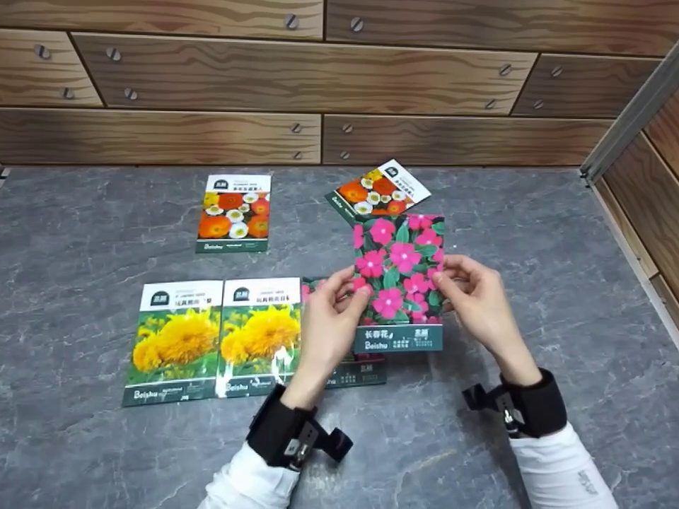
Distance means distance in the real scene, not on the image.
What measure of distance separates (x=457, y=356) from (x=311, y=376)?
0.256 m

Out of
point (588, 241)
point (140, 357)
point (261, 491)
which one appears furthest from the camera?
point (588, 241)

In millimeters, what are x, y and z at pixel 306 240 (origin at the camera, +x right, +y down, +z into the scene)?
(-56, -25, 657)

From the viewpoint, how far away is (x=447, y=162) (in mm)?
787

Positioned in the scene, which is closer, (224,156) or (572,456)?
(572,456)

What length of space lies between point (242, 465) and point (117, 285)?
35.4cm

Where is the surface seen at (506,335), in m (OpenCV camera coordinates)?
(0.185, 0.090, 0.418)

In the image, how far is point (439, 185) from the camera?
74.5cm

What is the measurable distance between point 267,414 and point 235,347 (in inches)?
6.71

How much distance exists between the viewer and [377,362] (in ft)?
1.800

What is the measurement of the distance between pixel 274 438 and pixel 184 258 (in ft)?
1.142

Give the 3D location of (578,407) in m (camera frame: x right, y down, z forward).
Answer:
(0.338, 0.217, 0.533)

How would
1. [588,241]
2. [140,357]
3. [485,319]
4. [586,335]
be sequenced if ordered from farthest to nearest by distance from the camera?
[588,241]
[586,335]
[140,357]
[485,319]

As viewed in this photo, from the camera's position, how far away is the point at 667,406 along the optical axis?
0.540m

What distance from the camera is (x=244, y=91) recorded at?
637 mm

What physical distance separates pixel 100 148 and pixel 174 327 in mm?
393

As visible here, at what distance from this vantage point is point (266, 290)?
1.964 feet

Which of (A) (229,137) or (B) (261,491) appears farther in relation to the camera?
(A) (229,137)

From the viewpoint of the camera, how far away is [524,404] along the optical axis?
16.26 inches

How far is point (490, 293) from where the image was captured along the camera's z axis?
434mm

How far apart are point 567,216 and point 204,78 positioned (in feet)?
2.297

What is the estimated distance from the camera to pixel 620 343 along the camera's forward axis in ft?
1.928

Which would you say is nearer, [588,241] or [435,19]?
[435,19]
